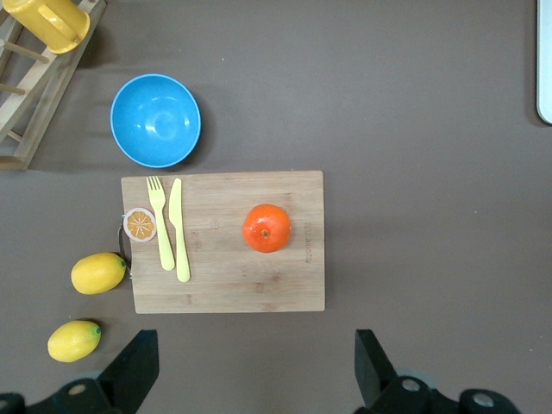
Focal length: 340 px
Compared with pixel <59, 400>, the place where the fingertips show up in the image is higher.
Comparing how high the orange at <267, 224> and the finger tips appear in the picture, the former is higher.
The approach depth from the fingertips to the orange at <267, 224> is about 12.7 inches.
